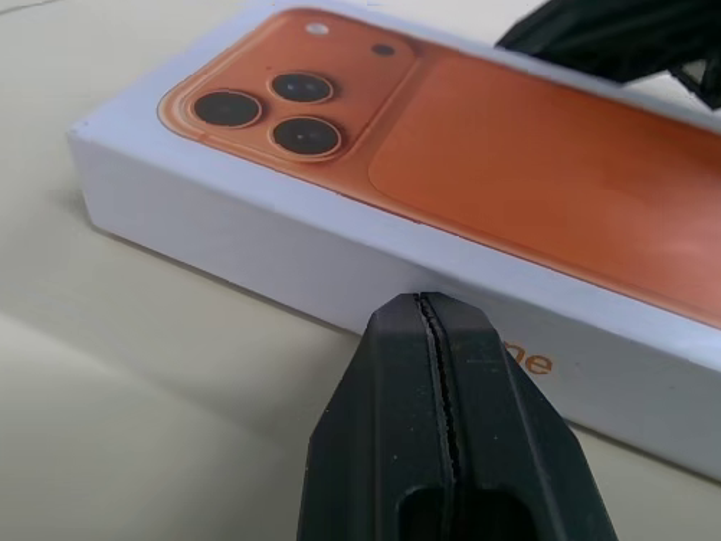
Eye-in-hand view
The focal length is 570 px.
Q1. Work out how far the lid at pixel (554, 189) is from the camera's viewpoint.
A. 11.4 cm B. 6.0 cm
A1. A. 11.4 cm

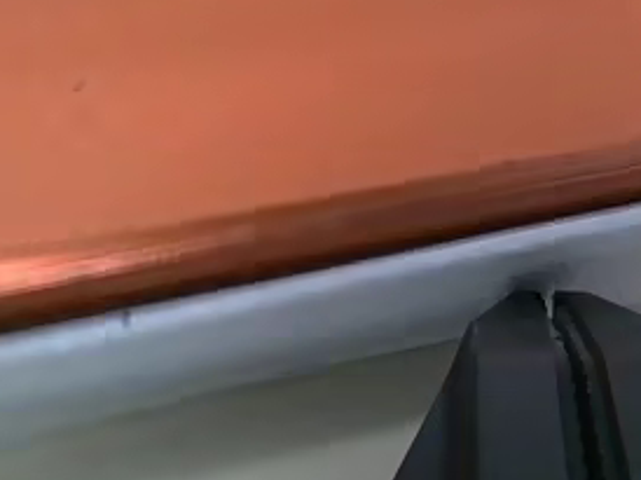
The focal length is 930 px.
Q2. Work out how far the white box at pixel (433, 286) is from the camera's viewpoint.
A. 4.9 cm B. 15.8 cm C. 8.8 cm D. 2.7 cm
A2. C. 8.8 cm

